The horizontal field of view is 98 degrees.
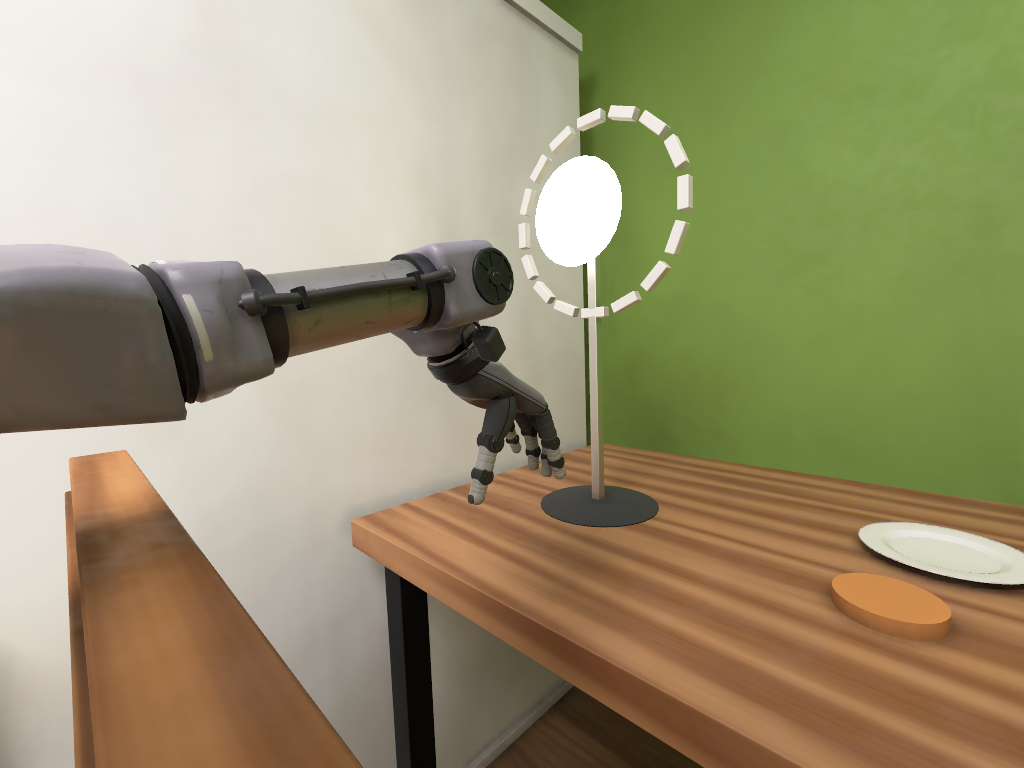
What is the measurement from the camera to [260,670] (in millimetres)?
123

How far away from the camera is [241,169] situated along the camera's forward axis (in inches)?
28.07

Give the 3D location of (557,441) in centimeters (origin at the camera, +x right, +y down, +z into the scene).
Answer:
(5.1, 6.5, 50.5)

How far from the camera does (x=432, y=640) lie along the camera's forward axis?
3.324 ft

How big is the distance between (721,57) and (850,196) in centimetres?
50.6

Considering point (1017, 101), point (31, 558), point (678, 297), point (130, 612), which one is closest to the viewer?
point (130, 612)

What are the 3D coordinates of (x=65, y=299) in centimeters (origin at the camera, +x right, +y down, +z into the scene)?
(-16.2, -3.1, 16.2)

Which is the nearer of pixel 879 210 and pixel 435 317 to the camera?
pixel 435 317

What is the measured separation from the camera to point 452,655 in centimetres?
105.6

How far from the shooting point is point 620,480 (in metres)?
0.993

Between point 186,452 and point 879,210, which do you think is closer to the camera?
point 186,452

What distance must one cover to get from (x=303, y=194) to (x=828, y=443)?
1.252 metres

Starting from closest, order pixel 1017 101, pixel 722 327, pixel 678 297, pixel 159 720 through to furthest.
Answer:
pixel 159 720
pixel 1017 101
pixel 722 327
pixel 678 297

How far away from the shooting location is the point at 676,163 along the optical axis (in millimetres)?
685

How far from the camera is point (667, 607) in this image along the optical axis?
515mm

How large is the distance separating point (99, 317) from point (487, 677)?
1.243m

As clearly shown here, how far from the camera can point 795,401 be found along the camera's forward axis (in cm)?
111.3

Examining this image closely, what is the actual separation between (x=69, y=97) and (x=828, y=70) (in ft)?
4.586

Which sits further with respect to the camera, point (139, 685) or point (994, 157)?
point (994, 157)

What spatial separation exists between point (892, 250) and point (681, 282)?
18.28 inches

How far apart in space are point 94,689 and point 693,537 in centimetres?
71.4

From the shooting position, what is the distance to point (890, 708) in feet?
1.201

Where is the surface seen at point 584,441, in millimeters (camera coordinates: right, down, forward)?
(227, 180, 1404)
